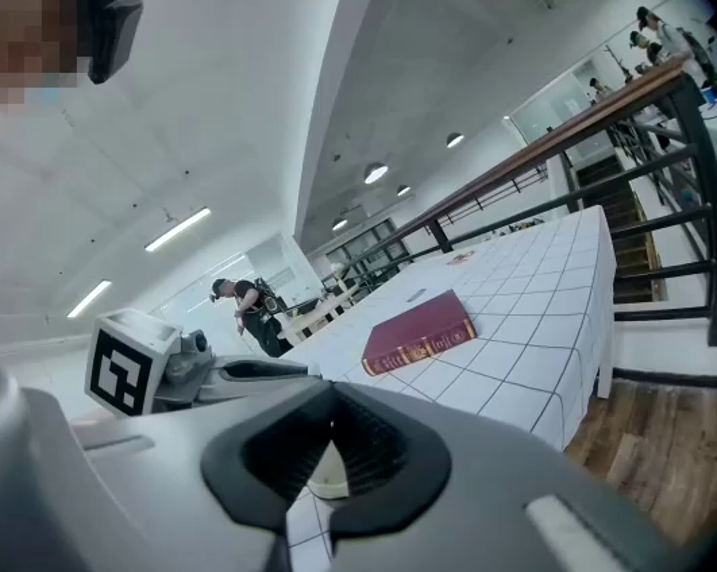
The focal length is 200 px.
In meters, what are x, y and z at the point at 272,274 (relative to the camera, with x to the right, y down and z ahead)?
(-1.798, -0.239, 4.011)

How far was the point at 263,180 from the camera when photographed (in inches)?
142.22

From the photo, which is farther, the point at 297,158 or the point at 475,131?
the point at 475,131

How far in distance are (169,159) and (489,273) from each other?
151.03 inches

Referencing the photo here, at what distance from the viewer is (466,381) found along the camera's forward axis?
26.3cm

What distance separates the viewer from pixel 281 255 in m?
4.09

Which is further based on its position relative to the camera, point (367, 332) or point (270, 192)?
point (270, 192)

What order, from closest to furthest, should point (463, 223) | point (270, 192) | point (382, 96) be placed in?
point (382, 96), point (270, 192), point (463, 223)

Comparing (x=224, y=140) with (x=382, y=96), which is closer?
(x=224, y=140)

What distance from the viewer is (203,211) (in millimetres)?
2436

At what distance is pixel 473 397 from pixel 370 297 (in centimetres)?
86.7

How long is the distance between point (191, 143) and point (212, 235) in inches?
73.53

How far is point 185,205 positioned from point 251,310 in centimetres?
296.2

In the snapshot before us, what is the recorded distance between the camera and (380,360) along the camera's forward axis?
15.22 inches

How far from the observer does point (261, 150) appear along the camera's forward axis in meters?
2.70

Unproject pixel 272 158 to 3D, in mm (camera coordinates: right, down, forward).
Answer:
(-1260, -1933, 2591)

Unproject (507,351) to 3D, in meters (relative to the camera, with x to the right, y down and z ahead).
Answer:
(0.219, 0.095, 0.264)

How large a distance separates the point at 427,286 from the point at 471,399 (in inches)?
21.41

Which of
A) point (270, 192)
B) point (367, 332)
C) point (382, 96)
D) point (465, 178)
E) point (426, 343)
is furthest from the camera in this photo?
point (465, 178)

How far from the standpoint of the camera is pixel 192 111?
5.158 ft

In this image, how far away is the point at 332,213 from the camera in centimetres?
604.4

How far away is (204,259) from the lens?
3.37m

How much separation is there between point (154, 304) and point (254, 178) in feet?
10.88
